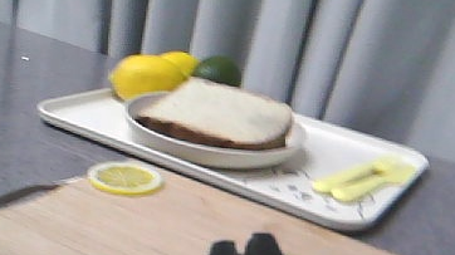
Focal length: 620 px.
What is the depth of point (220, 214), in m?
0.470
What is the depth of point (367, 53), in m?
0.800
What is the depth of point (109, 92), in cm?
75.5
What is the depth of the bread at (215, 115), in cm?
64.3
